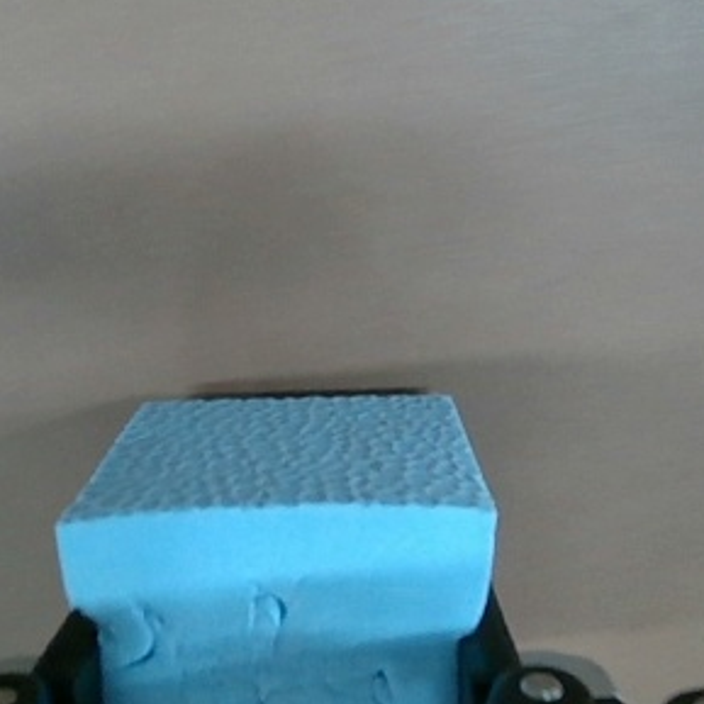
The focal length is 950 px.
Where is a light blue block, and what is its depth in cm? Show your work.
Pixel: (281, 559)
Endpoints: (93, 617), (478, 617)
Size in the image = 478 − 93 = 385 px
True size ≈ 5.4 cm
Distance from the camera = focal length × true size / size in the image = 950 × 5.4 / 385 = 13.3 cm
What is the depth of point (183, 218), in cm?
18.7
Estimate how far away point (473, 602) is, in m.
0.131
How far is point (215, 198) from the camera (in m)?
0.186
